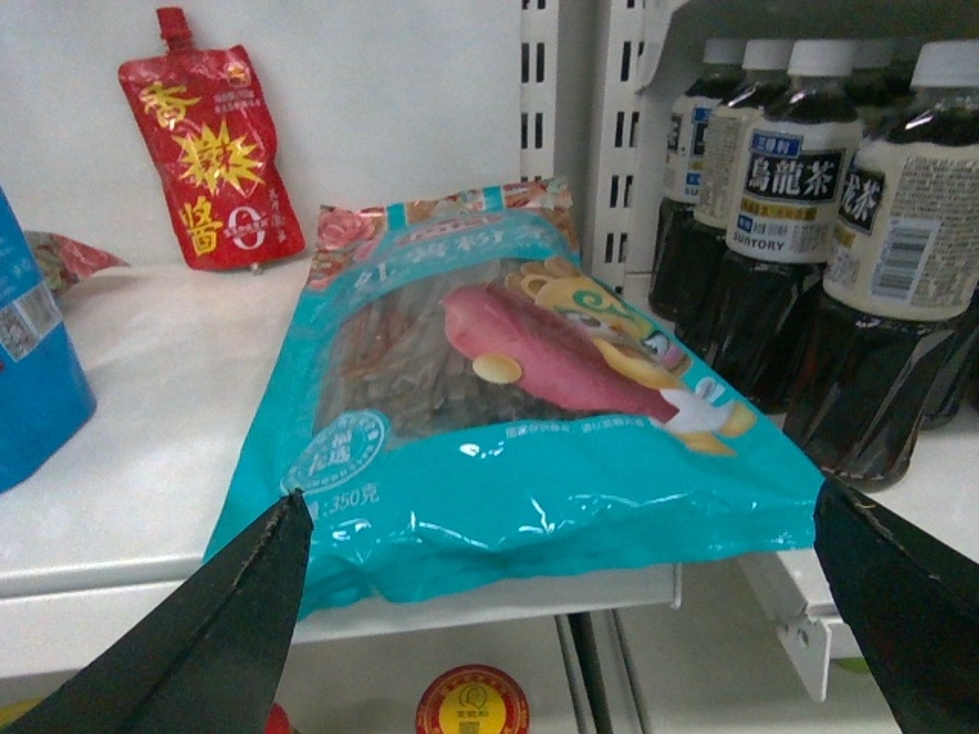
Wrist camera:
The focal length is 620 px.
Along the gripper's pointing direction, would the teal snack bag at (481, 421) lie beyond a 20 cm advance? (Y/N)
N
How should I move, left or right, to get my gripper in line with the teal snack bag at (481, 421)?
left
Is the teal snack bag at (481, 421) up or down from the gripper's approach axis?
down
